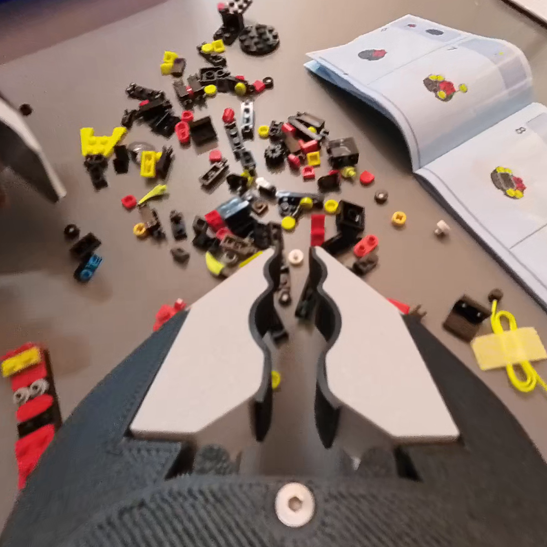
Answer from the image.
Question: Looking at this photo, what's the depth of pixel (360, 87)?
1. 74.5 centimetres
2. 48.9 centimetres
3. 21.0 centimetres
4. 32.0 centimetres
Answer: 3

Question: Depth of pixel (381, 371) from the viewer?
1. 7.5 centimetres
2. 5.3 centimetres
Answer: 1

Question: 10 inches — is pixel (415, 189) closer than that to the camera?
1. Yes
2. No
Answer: 1

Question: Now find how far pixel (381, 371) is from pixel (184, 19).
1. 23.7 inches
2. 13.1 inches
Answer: 2

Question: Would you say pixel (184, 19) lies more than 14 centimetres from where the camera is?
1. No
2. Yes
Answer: 2

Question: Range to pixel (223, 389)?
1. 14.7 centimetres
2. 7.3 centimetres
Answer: 2

